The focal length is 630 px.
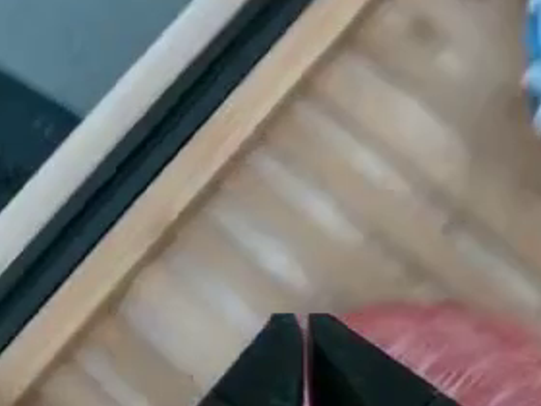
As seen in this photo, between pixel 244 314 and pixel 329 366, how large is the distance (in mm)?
158

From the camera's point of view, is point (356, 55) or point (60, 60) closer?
point (356, 55)

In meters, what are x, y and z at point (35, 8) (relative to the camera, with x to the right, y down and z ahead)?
(-0.404, -0.333, 1.071)

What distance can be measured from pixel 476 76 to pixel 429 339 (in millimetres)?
135

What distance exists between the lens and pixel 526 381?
152 mm

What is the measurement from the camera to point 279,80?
0.242 metres

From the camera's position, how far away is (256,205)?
0.248 metres

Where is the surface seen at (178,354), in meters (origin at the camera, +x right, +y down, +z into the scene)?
(-0.035, 0.058, 0.236)

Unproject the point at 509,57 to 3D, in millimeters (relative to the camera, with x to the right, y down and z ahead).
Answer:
(94, -58, 254)

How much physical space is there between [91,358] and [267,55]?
135 mm

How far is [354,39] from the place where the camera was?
0.258 metres

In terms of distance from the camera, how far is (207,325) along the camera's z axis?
9.40 inches

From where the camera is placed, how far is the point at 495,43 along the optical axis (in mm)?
256

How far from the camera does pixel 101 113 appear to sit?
0.802 feet

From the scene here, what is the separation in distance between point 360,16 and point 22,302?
17.1cm

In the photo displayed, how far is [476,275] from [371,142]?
6.5 centimetres

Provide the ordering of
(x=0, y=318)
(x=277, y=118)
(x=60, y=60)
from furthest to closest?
(x=60, y=60)
(x=277, y=118)
(x=0, y=318)

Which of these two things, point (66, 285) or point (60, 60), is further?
point (60, 60)

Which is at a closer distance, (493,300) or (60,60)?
(493,300)

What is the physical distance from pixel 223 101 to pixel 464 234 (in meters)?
0.106

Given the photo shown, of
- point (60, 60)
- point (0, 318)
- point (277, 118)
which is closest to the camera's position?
point (0, 318)

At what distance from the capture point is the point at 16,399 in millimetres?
216

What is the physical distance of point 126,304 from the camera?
0.238 meters
